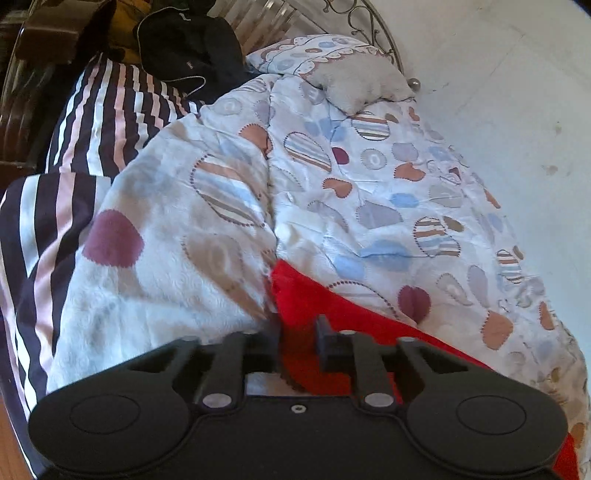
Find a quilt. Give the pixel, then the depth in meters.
(369, 192), 0.413 meters
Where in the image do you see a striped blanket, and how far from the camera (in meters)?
(85, 122), 0.211 meters
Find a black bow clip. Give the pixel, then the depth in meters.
I can't spot any black bow clip.
